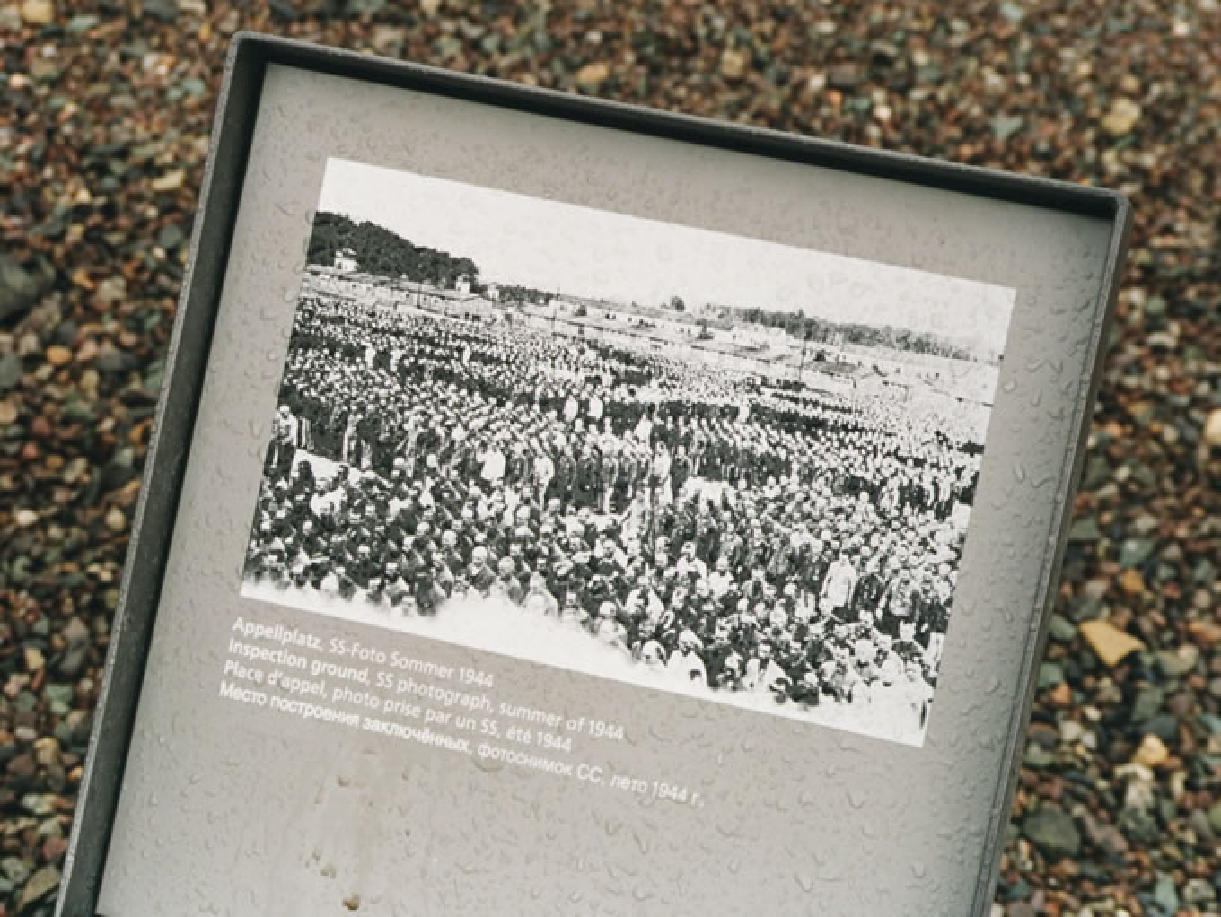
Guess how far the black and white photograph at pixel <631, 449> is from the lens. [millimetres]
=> About 735 mm.
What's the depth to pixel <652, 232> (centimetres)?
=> About 73.7 cm.
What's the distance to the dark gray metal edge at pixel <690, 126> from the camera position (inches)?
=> About 28.6 in.
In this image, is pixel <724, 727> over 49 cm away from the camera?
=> Yep.
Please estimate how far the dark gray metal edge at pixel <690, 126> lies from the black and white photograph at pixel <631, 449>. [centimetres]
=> About 14.6 cm.
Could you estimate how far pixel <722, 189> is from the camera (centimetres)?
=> About 73.7 cm.
